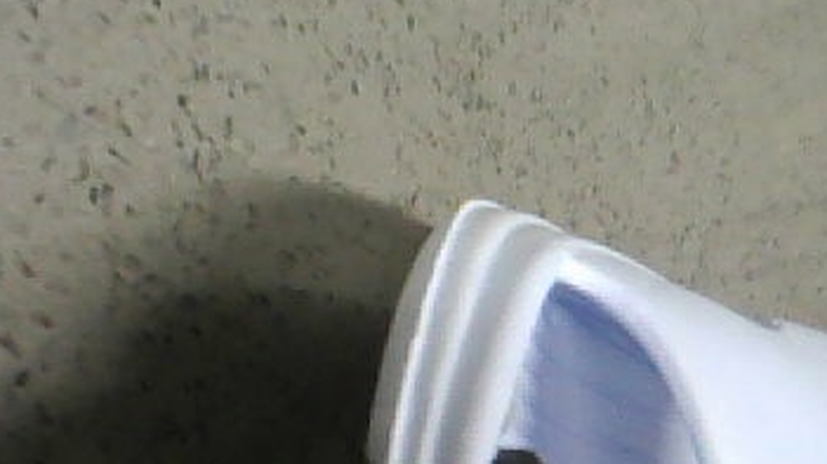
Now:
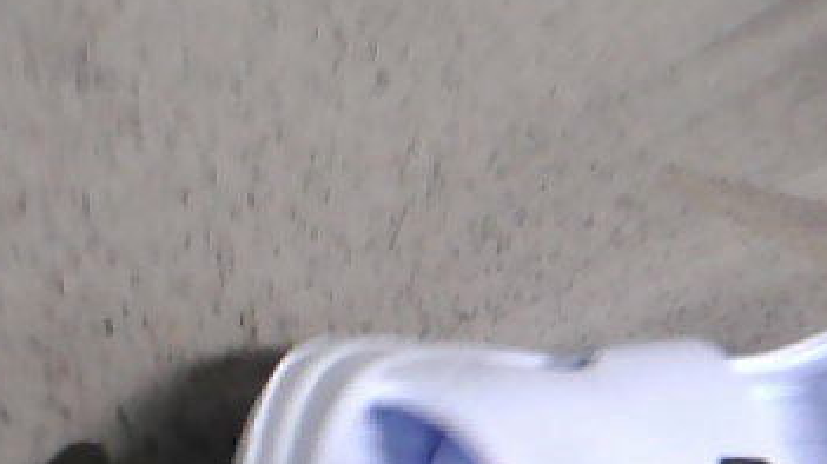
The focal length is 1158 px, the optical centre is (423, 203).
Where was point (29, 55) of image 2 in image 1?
[435, 66]
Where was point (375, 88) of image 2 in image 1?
[663, 164]
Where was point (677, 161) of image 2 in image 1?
out of view
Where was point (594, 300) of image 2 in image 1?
hidden
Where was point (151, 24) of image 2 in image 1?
[519, 61]
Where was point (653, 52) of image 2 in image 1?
out of view
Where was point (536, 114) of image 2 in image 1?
[775, 224]
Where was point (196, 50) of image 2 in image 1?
[545, 93]
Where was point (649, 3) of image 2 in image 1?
out of view
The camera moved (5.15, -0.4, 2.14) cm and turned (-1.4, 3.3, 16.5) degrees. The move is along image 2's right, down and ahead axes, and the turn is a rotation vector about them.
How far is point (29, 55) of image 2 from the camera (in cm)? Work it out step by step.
Same point in image 1: (435, 66)
Lens distortion: small
With the camera's turn undone = (435, 66) rotated by (1.4, -3.3, -16.5) degrees = (325, 49)
Parallax in x = 325 - 29 = 296 px
Pixels from centre = 325 - 423 = -98 px
Depth = (focal length * move right - pixels from centre * move ahead) / parallax = (1158 * 5.15 - (-98) * 2.14) / 296 = (5963.7 - (-209.72)) / 296 = 6173.42 / 296 = 20.9 cm
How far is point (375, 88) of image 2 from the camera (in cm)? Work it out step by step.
Same point in image 1: (663, 164)
Lens distortion: small
With the camera's turn undone = (663, 164) rotated by (1.4, -3.3, -16.5) degrees = (571, 80)
Parallax in x = 571 - 375 = 196 px
Pixels from centre = 571 - 423 = 148 px
Depth = (focal length * move right - pixels from centre * move ahead) / parallax = (1158 * 5.15 - 148 * 2.14) / 196 = (5963.7 - 316.72) / 196 = 5646.98 / 196 = 28.8 cm
